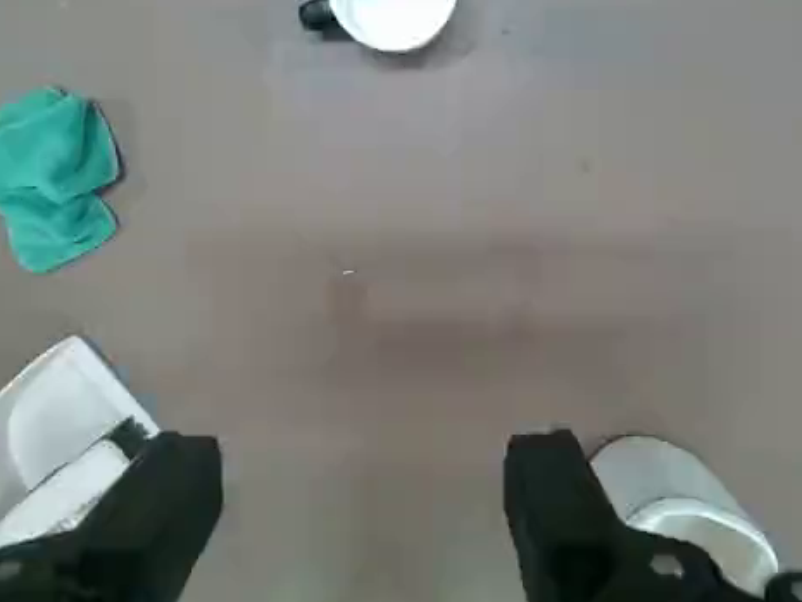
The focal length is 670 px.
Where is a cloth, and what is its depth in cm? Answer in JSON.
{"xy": [38, 157], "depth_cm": 56.1}
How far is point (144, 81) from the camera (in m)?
0.59
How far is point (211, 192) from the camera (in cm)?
60.5
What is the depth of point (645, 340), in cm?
61.7
